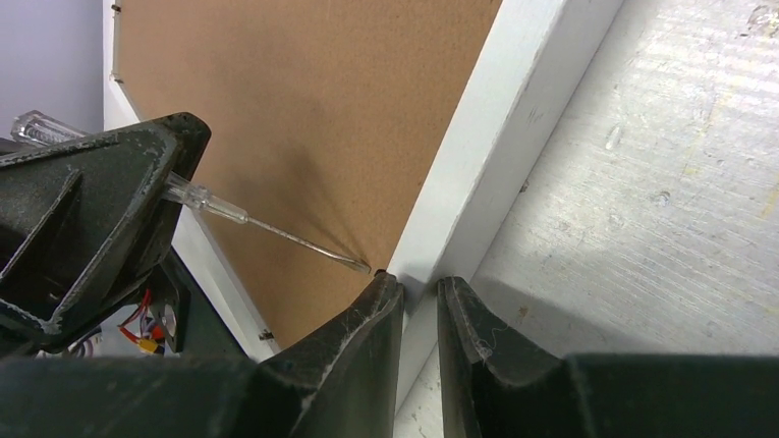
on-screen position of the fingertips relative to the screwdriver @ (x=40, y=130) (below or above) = below
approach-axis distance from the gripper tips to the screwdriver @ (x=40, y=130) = 50 mm
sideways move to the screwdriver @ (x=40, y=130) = 140 mm to the left
